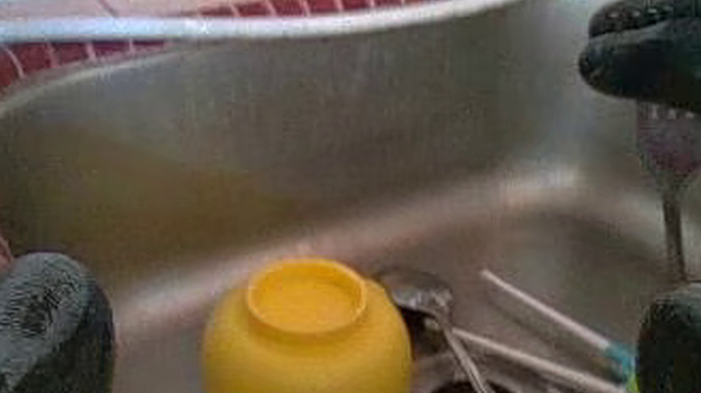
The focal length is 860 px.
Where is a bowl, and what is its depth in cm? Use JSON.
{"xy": [304, 343], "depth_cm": 38.7}
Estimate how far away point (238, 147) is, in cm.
44.9
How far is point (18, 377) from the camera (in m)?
0.073
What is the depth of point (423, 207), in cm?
52.5
